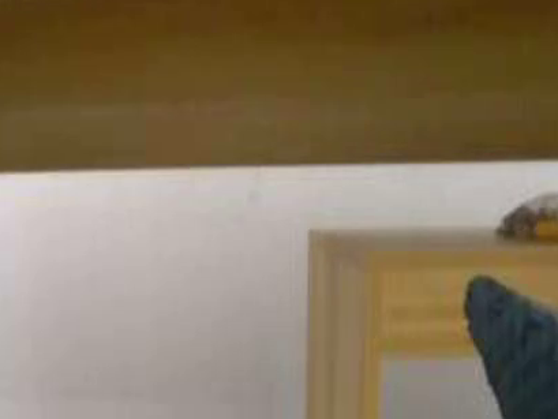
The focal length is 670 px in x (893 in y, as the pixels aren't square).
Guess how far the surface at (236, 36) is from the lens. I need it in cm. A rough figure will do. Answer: The depth is 97 cm.
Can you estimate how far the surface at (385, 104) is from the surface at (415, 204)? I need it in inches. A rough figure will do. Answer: Around 14 in.
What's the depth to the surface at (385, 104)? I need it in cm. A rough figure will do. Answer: Roughly 100 cm.
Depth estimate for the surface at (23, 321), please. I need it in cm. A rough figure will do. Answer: Roughly 122 cm from the viewpoint.
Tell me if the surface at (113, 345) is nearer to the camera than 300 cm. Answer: Yes
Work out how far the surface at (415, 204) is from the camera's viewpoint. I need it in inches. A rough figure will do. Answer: I'd estimate 52 in.
